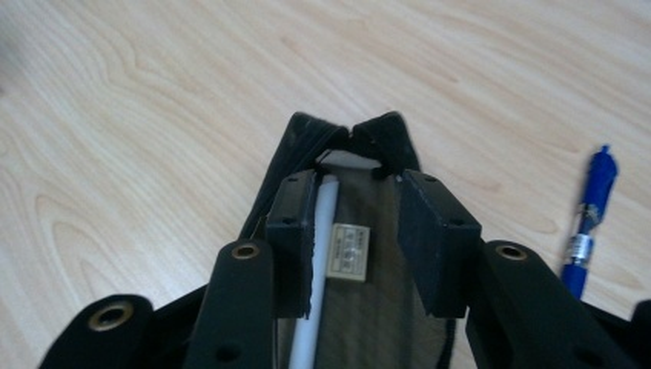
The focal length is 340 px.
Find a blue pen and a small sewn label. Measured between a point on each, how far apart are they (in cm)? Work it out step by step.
Blue pen: at (602, 172), depth ≈ 21.5 cm
Small sewn label: at (349, 242), depth ≈ 20.4 cm
Offset across the image ≈ 17.1 cm
Depth offset = 21.5 - 20.4 = 1.1 cm
Straight-line distance = sqrt(offset across the image^2 + depth offset^2) = sqrt(17.1^2 + 1.1^2) = 17.1 cm
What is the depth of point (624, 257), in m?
0.201
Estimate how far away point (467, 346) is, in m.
0.183
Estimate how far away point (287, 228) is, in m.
0.074
